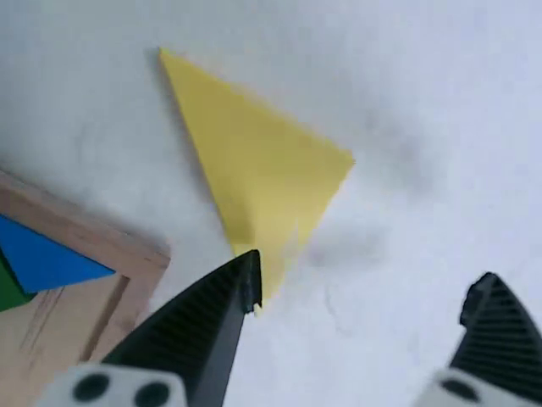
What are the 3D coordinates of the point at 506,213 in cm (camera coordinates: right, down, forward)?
(8.3, 0.3, 14.1)

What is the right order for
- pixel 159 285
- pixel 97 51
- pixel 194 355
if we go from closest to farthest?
pixel 194 355
pixel 97 51
pixel 159 285

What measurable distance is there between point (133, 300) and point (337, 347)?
8.2 cm

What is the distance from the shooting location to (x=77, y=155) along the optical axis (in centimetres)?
12.7

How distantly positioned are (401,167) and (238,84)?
0.205ft

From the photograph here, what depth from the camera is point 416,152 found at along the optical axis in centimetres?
13.2

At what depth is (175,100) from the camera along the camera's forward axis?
0.123 m

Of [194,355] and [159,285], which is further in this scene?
[159,285]

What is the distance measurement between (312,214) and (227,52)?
0.200ft

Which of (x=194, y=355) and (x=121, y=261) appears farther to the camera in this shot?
(x=121, y=261)

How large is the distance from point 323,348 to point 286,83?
10.5 centimetres

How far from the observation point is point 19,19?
0.114m

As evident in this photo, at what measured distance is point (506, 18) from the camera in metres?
0.119

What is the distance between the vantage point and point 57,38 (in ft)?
0.380

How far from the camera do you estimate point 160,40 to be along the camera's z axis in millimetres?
117

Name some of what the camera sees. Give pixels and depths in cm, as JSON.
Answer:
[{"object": "wooden tray", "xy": [85, 230], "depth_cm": 12.9}, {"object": "yellow triangle", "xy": [255, 170], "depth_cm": 13.2}, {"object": "table", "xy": [440, 102], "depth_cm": 12.7}]

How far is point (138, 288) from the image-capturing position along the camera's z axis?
5.40 inches

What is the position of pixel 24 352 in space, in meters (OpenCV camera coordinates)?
(-0.102, 0.059, 0.152)
